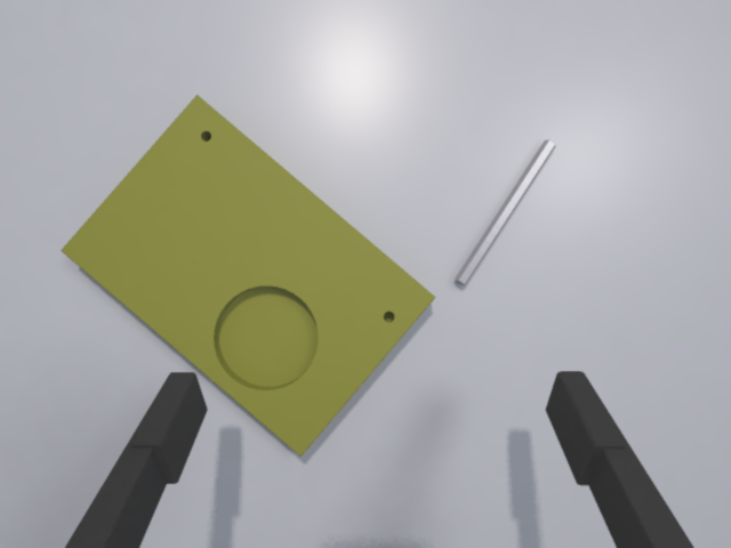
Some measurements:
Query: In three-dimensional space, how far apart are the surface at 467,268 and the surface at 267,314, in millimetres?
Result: 86 mm
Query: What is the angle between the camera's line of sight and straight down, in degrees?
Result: 1 deg
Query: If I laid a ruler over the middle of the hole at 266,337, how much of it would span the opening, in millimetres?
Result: 42 mm
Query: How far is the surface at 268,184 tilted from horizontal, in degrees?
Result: 0 deg
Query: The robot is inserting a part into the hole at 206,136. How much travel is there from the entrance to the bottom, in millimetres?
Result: 7 mm
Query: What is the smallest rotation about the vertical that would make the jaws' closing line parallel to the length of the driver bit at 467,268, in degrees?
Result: 56 deg
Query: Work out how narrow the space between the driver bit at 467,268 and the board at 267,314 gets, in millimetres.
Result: 12 mm
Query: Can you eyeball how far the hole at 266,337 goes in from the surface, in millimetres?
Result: 6 mm
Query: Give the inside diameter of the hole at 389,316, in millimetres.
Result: 5 mm
